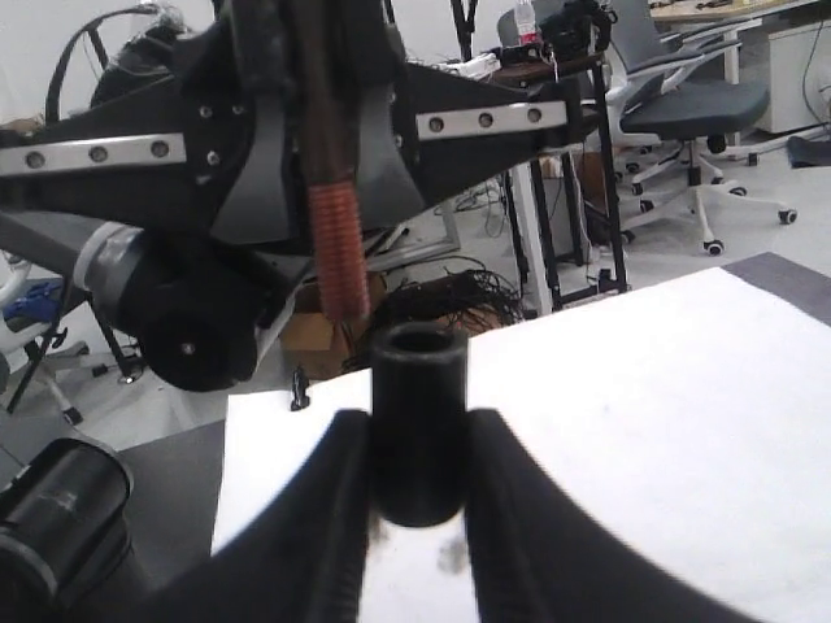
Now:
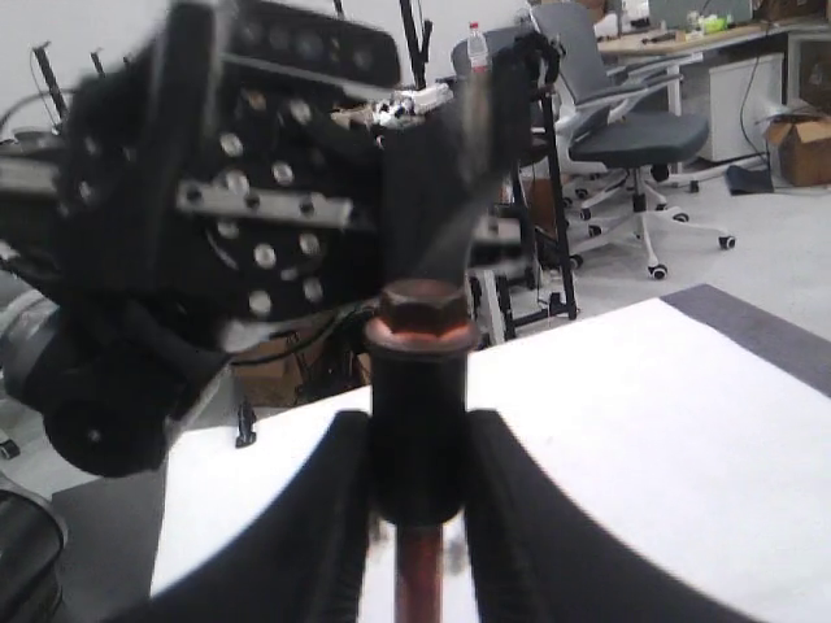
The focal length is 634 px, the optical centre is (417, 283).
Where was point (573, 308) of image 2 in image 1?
[623, 284]
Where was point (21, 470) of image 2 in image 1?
[86, 432]
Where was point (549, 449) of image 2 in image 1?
[603, 415]
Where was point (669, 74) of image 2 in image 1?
[726, 40]
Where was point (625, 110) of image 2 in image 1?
[679, 79]
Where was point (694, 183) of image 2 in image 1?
[752, 156]
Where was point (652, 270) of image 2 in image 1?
[707, 246]
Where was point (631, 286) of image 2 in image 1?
[685, 262]
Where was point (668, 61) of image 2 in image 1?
[724, 27]
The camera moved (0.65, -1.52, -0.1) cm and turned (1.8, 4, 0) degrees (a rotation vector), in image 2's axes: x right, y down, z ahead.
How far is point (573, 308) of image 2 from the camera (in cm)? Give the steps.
Match in image 1: (623, 284)
Lens distortion: small
Corrected for the turn = (623, 284) rotated by (-1.8, -4, 0) degrees = (575, 304)
Disparity in y = 304 − 308 = -4 px, too small to triangulate
Depth ≈ 239.4 cm
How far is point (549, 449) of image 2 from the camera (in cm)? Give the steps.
Match in image 1: (603, 415)
Lens distortion: small
Corrected for the turn = (603, 415) rotated by (-1.8, -4, 0) degrees = (557, 433)
Disparity in y = 433 − 449 = -16 px
Pixels from centre = 433 − 283 = 150 px
Depth = (focal length × move down − pixels from centre × move ahead) ÷ disparity = (634 × (-1.52) − 150 × (-0.1)) ÷ (-16) = (-963.68 − (-15)) ÷ (-16) = -948.68 ÷ (-16) = 59.3 cm
